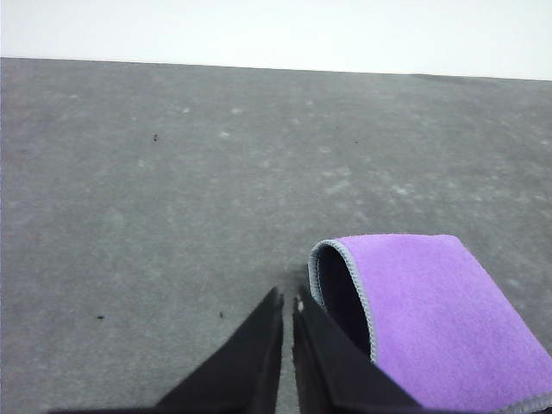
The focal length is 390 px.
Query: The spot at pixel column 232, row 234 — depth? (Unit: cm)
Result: 32
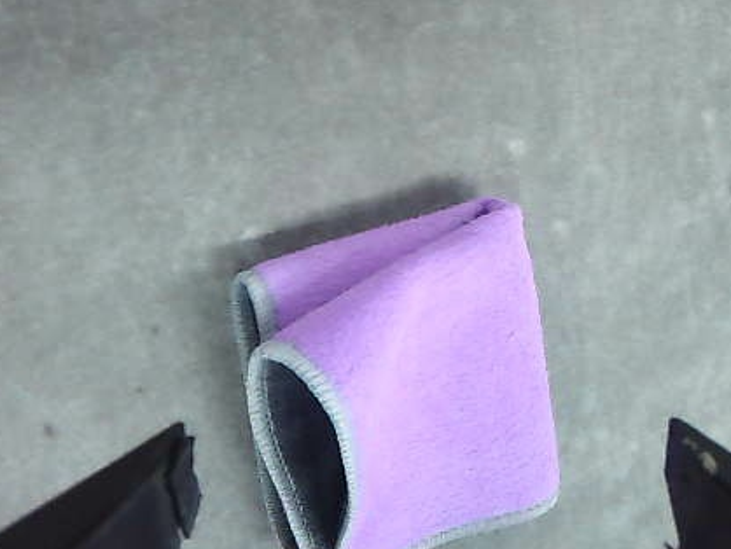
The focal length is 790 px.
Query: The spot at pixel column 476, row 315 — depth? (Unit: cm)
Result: 29
